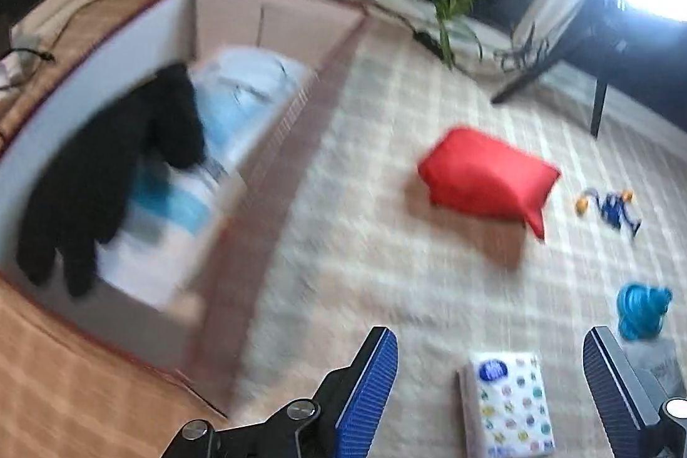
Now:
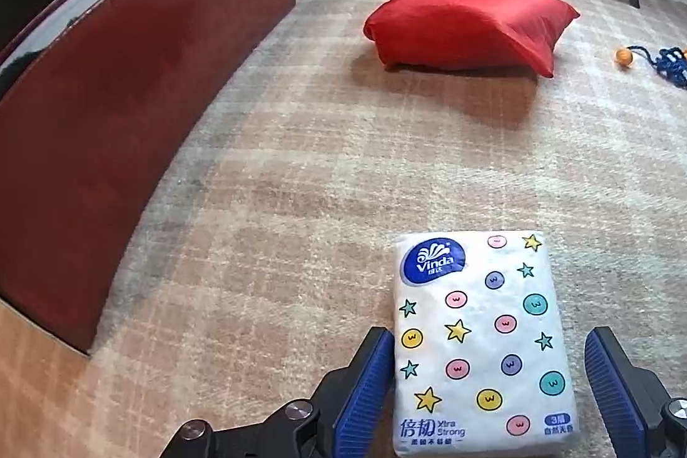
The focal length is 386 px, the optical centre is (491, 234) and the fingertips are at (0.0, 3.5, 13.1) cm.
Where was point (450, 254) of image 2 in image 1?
[500, 368]
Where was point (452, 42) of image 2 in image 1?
[478, 195]
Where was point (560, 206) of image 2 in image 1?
[538, 327]
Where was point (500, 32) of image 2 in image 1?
[510, 193]
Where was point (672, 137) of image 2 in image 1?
[603, 274]
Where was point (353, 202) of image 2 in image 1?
[427, 318]
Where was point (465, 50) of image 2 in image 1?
[486, 203]
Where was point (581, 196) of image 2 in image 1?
[548, 320]
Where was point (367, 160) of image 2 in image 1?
[430, 286]
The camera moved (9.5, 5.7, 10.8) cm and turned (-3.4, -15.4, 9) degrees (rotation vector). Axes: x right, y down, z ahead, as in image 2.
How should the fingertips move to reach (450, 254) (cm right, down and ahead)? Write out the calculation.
In image 1: (500, 368)
Lens distortion: small
With the camera's turn undone = (500, 368) rotated by (3.4, 15.4, -9) degrees = (626, 337)
Shift in x = 626 - 450 = 176 px
Pixels from centre = 626 - 491 = 135 px
Depth = (focal length × move right - pixels from centre × move ahead) / shift = (386 × 9.5 - 135 × 10.8) / 176 = (3667 - 1458) / 176 = 2209 / 176 = 12.6 cm
Right of the camera = (x - centre x) × depth / focal length = (450 - 491) × 12.6 / 386 = -1.3 cm
Down from the camera = (y - centre y) × depth / focal length = (254 - 234) × 12.6 / 386 = 0.7 cm
From the fingertips = (right, down, depth) - fingertips = (-1.3, 0.7, 12.6) - (0.0, 3.5, 13.1) = (-1.3, -2.8, -0.5) cm
If I closed now, would that point be between the fingertips? no
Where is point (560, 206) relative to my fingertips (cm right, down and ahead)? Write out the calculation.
In image 1: (538, 327)
Lens distortion: small
With the camera's turn undone = (538, 327) rotated by (3.4, 15.4, -9) degrees = (662, 292)
Shift in x = 662 - 560 = 102 px
Pixels from centre = 662 - 491 = 171 px
Depth = (focal length × move right - pixels from centre × move ahead) / shift = (386 × 9.5 - 171 × 10.8) / 102 = (3667 - 1846.8) / 102 = 1820.2 / 102 = 17.8 cm
Right of the camera = (x - centre x) × depth / focal length = (560 - 491) × 17.8 / 386 = 3.2 cm
Down from the camera = (y - centre y) × depth / focal length = (206 - 234) × 17.8 / 386 = -1.3 cm
From the fingertips = (right, down, depth) - fingertips = (3.2, -1.3, 17.8) - (0.0, 3.5, 13.1) = (3.2, -4.8, 4.7) cm
If I closed now, would that point be between the fingertips? no
